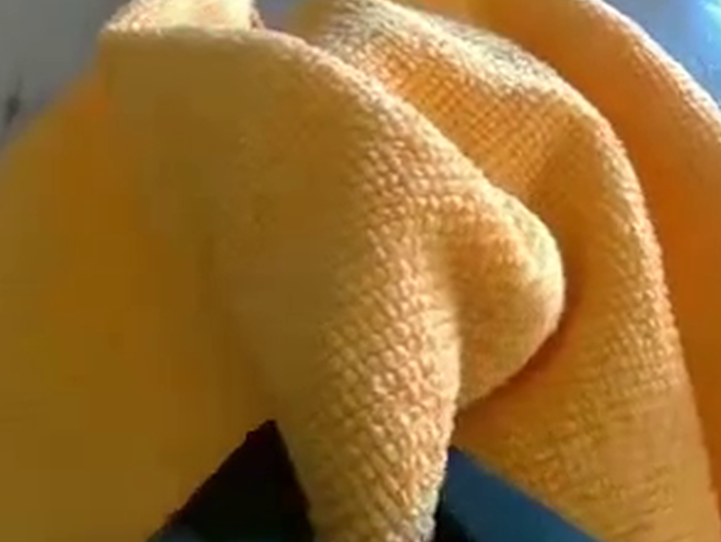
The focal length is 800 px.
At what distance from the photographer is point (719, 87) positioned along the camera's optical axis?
0.781 ft

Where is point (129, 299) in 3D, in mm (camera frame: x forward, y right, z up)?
(120, -36, -4)

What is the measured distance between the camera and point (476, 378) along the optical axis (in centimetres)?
9.9

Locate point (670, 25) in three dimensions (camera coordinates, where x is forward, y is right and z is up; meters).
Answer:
(0.256, 0.093, 0.074)

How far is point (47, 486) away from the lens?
11.5 centimetres

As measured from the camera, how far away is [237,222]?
9.5cm

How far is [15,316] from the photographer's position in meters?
0.125

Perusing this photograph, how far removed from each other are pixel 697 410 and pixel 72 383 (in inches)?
3.78

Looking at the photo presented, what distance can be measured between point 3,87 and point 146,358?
110mm

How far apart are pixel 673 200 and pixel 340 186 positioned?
0.065m

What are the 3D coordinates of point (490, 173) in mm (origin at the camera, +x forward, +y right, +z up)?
(113, 18, 13)

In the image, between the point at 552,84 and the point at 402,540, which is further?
the point at 552,84

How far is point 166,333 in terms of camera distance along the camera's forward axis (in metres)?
0.116

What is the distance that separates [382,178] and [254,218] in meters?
0.016

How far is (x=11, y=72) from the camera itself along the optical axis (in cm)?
19.4

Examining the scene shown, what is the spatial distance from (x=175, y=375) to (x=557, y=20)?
0.087 m

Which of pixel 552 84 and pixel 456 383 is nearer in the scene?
pixel 456 383

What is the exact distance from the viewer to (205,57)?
0.339 ft

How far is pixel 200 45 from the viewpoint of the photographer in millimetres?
104

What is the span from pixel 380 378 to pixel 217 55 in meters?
0.048
